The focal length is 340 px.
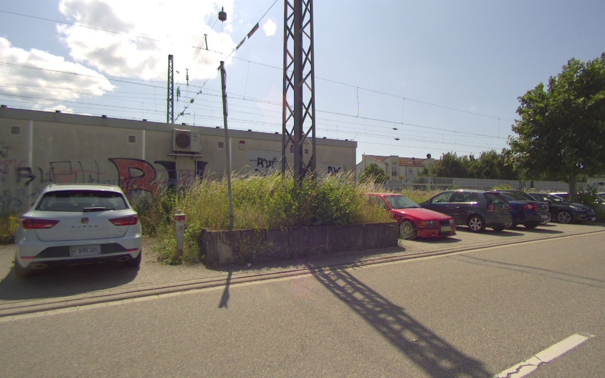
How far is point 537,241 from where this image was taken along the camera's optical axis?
9721mm

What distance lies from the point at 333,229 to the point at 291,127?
259 cm

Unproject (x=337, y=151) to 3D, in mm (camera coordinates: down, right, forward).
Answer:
(-1676, 1620, 15384)

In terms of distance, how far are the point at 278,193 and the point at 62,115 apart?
775 cm

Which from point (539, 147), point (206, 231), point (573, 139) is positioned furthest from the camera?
point (539, 147)

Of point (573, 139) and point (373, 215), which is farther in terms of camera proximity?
point (573, 139)

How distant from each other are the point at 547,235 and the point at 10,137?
16.7m

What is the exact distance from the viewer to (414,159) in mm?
76365

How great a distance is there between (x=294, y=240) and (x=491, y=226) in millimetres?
9341

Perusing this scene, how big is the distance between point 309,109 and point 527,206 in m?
9.76

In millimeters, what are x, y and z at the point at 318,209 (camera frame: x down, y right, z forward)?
(415, 350, 7220)

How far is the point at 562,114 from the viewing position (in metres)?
17.8

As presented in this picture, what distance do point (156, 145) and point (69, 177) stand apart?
2.71 m

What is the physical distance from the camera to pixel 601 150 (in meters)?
16.7

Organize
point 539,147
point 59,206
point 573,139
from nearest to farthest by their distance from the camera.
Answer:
1. point 59,206
2. point 573,139
3. point 539,147

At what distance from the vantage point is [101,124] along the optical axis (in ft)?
35.3

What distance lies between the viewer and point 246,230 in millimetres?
6222

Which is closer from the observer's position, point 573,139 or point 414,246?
point 414,246

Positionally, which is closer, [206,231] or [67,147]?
[206,231]

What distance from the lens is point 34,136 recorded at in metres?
9.92

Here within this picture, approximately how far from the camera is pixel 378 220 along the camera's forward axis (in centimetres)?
808

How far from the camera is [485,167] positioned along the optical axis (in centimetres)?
5562

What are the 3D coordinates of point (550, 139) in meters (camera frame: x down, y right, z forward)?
(-2.61, 13.65, 18.45)
